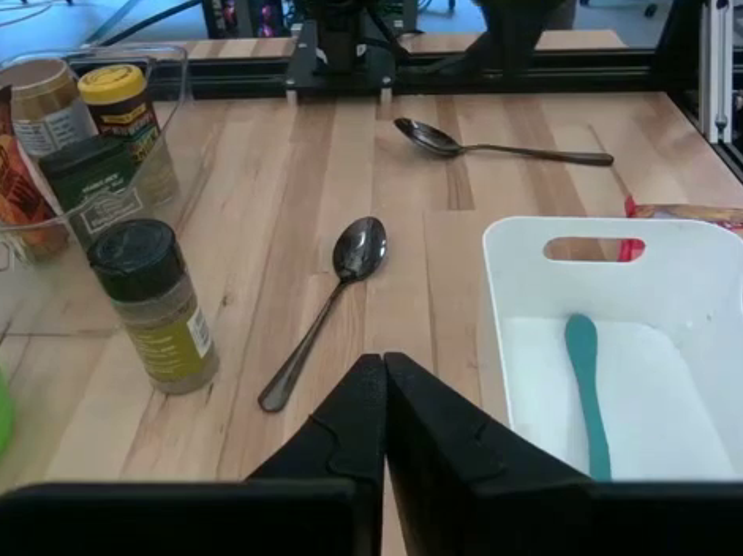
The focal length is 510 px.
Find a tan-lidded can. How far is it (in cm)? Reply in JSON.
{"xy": [51, 120], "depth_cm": 39.8}
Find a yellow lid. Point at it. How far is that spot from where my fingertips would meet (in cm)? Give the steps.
Where the fingertips would meet: pixel (389, 372), depth ≈ 11.0 cm
Yellow lid: pixel (114, 82), depth ≈ 38.5 cm
Forward = object depth - fingertip depth = 38.5 - 11.0 = 27.5 cm
Right of the fingertips ≈ -18.2 cm
Down from the fingertips ≈ -17.1 cm
Total distance = √(forward² + right² + down²) = √(27.5² + (-18.2)² + (-17.1)²) = 37.1 cm
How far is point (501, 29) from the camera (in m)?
0.395
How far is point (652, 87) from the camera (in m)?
0.571
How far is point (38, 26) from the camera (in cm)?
354.5
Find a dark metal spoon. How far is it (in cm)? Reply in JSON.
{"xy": [361, 247], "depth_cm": 38.1}
